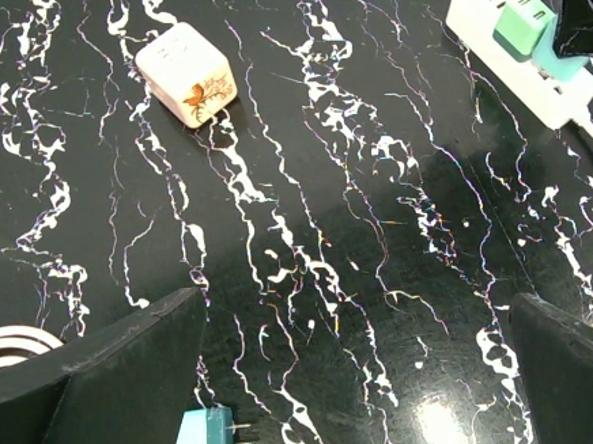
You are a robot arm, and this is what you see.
Pushing it away from the image centre, which direction does the teal cube-like block near <524, 19> go: right or left?
right
A scan reads the image's pixels row by row starting from the top. Which does it reach first, the white power strip near <555, 101> or the teal cube-like block near <524, 19>?
the teal cube-like block
Would the test x > width / 2 evaluate to true for the teal cube-like block near <524, 19>?
yes
Sliding the camera sideways to get the white power strip near <555, 101> out of the shot quickest, which way should it move, left or right?
left
